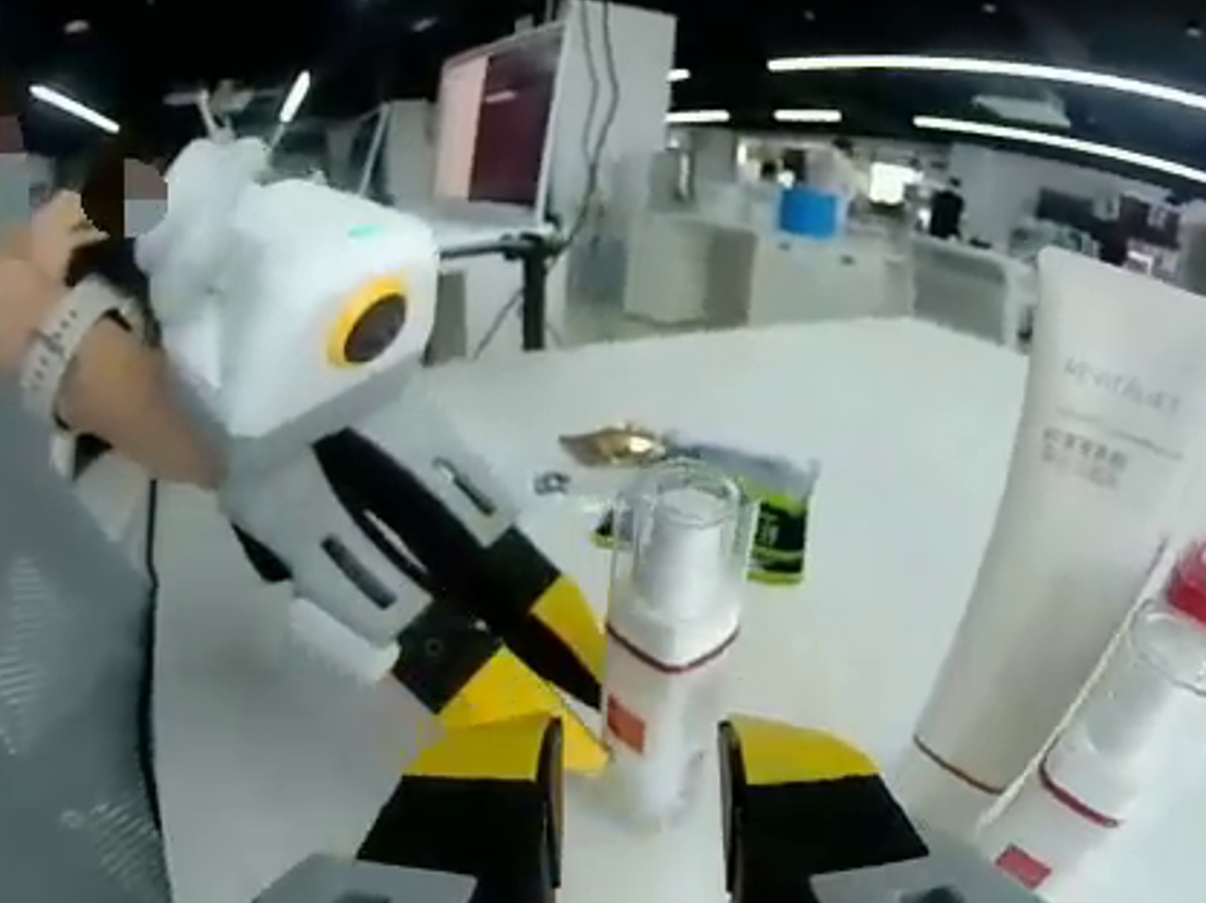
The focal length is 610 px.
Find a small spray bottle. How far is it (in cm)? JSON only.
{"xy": [683, 519], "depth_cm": 13.0}
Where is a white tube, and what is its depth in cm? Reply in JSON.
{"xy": [1138, 360], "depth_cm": 10.9}
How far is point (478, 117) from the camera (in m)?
0.71
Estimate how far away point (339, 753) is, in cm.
18.8
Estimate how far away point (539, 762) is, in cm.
9.1
